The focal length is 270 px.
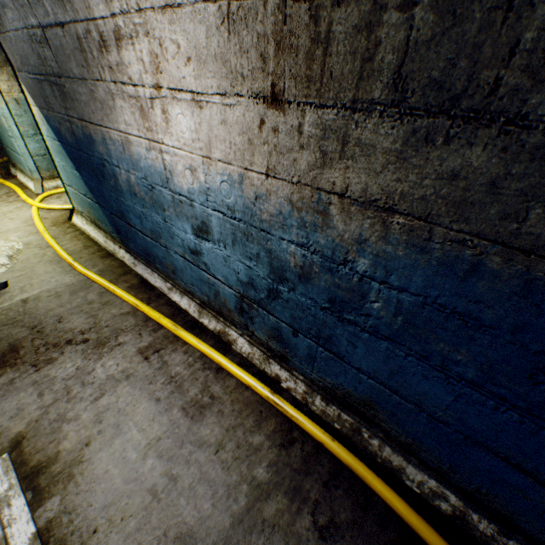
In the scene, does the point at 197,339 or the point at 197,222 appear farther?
the point at 197,339

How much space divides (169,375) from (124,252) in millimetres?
1954

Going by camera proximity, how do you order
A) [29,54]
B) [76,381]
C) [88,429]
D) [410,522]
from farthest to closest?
1. [29,54]
2. [76,381]
3. [88,429]
4. [410,522]

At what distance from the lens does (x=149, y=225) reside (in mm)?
2674

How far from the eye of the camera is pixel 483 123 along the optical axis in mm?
796

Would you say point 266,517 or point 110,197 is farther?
point 110,197

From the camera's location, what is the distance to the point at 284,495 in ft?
5.36

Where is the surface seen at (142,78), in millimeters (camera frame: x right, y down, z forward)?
(-824, -1229, 1729)

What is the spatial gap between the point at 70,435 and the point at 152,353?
2.45ft

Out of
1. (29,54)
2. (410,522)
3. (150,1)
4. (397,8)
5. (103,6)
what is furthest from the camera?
(29,54)

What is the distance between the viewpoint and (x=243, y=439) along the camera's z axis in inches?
73.6

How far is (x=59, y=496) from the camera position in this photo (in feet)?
5.25

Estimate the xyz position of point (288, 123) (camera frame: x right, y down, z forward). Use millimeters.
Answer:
(70, -660, 1204)

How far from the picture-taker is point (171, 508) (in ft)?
5.15

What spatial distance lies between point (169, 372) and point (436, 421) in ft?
6.27

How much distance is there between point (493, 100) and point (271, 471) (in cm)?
209

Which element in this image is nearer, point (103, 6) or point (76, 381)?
point (103, 6)

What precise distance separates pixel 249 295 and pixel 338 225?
1.00m

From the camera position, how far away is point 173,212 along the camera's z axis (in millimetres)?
2246

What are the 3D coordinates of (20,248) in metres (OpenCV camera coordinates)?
(-3.40, -0.33, 3.68)

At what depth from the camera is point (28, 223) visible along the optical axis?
4266mm

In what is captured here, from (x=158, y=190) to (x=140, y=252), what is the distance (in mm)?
1201

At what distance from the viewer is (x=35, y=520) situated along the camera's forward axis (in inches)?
59.4
